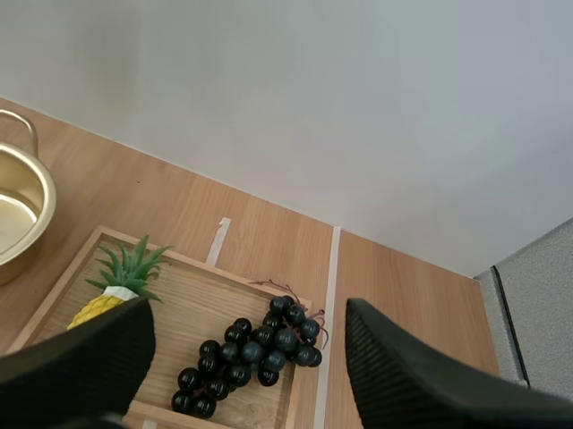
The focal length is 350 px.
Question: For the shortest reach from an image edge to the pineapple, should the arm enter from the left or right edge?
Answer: left

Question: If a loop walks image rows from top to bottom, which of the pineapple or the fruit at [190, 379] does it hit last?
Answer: the fruit

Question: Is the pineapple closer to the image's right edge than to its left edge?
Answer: no

